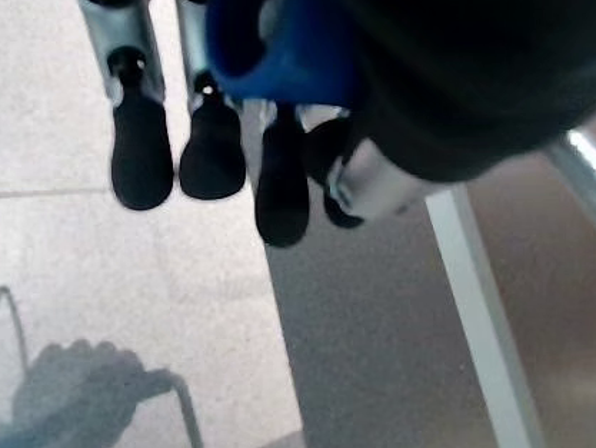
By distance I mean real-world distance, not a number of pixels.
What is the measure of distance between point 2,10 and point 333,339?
500 mm

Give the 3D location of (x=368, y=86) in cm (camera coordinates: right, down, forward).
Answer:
(1.2, -2.4, 8.2)

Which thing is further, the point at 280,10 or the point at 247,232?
the point at 247,232

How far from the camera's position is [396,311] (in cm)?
59.9

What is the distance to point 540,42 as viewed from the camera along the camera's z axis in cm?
5.8

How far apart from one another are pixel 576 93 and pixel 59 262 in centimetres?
42.1

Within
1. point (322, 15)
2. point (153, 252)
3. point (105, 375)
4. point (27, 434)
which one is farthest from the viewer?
point (153, 252)

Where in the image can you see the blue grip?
[276, 17]

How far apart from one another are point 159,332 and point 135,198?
336mm

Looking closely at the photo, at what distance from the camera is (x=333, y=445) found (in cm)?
48.5

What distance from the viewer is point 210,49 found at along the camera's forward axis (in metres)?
0.089

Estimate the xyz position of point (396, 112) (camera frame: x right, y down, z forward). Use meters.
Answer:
(0.016, -0.018, 0.075)

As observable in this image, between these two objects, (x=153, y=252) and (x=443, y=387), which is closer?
(x=153, y=252)

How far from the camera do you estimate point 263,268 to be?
0.511 metres

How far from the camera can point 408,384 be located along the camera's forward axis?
1.865 ft

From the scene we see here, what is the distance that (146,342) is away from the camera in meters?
0.412

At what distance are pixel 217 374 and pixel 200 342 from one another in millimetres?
36

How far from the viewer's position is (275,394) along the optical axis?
1.533 ft
